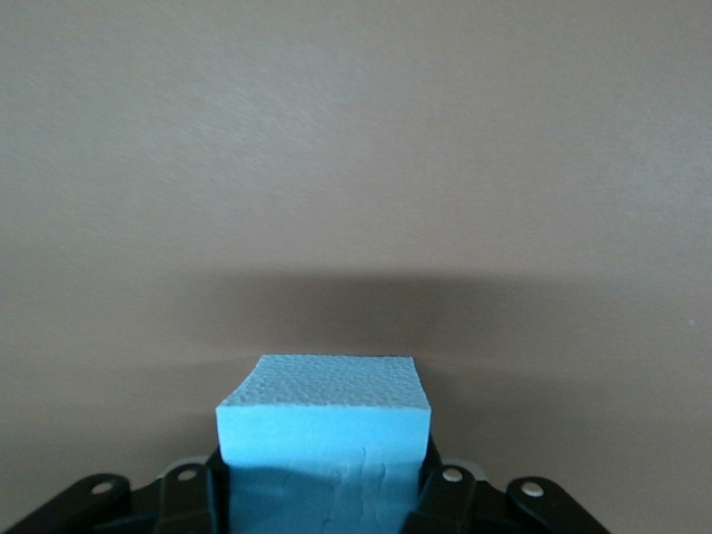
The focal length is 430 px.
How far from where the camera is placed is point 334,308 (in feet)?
0.543

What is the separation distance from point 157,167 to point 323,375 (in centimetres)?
9.2

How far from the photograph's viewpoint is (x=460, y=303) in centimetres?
16.9

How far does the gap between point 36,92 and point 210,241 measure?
2.96 inches

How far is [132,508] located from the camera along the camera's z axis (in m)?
0.108

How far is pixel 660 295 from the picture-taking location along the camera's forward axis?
0.568 feet

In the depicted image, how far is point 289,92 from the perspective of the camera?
0.153m

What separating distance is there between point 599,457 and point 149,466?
0.612 feet

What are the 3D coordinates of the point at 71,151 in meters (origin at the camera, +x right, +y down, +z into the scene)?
(-0.099, -0.041, 0.147)

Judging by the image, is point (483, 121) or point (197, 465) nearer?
point (197, 465)

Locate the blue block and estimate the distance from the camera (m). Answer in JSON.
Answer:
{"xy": [323, 428], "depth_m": 0.119}

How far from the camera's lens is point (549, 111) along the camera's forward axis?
15.9cm

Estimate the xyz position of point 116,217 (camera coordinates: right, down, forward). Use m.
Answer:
(-0.086, -0.019, 0.152)

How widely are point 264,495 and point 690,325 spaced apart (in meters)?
0.177

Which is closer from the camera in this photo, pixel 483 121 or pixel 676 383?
pixel 483 121

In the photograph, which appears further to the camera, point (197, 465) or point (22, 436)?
point (22, 436)

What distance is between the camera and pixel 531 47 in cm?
15.5

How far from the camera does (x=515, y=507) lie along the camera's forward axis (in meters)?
0.104
